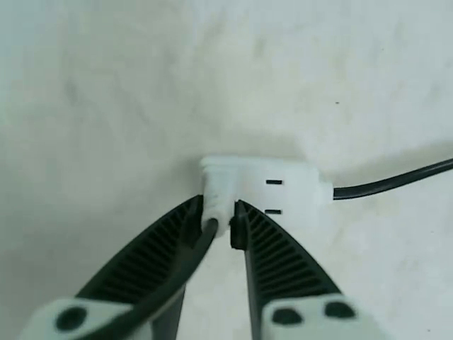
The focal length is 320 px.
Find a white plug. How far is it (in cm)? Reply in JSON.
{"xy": [287, 189], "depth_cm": 14.1}
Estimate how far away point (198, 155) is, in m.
0.141
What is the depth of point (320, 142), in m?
0.140
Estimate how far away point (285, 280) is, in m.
0.091
